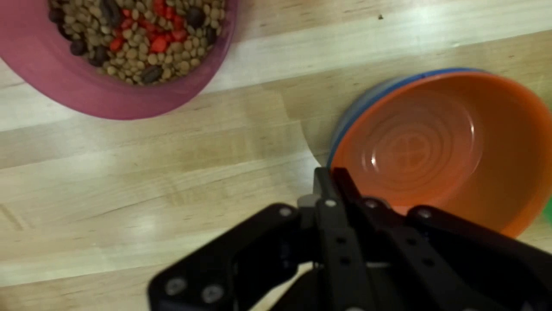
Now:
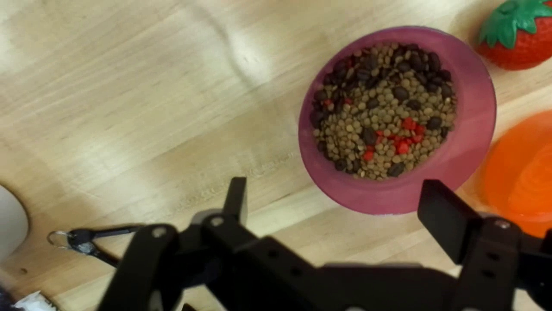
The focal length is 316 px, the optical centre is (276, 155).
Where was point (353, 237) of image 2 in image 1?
[117, 161]
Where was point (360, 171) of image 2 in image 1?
[107, 65]
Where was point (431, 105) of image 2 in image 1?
out of view
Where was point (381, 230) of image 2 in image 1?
[152, 160]
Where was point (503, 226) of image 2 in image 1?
on the gripper
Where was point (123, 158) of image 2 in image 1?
out of view
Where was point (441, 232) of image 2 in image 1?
on the gripper
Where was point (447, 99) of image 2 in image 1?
out of view
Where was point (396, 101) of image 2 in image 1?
out of view
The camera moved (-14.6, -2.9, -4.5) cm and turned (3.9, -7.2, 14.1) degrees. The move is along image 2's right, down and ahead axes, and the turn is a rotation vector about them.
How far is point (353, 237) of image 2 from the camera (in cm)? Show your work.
Same point in image 1: (117, 161)
Lens distortion: small
Without the rotation = (117, 161) rotated by (-3.9, 7.2, -14.1) degrees = (171, 214)
Shift in x = 171 - 353 = -182 px
Pixels from centre = 171 - 276 = -105 px
Depth = (focal length × move right - pixels from centre × move ahead) / shift = (316 × (-14.6) - (-105) × (-4.5)) / (-182) = (-4613.6 - 472.5) / (-182) = -5086.1 / (-182) = 27.9 cm
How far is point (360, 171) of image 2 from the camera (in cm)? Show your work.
Same point in image 1: (107, 65)
Lens distortion: small
Without the rotation = (107, 65) rotated by (-3.9, 7.2, -14.1) degrees = (144, 128)
Shift in x = 144 - 360 = -216 px
Pixels from centre = 144 - 276 = -132 px
Depth = (focal length × move right - pixels from centre × move ahead) / shift = (316 × (-14.6) - (-132) × (-4.5)) / (-216) = (-4613.6 - 594) / (-216) = -5207.6 / (-216) = 24.1 cm
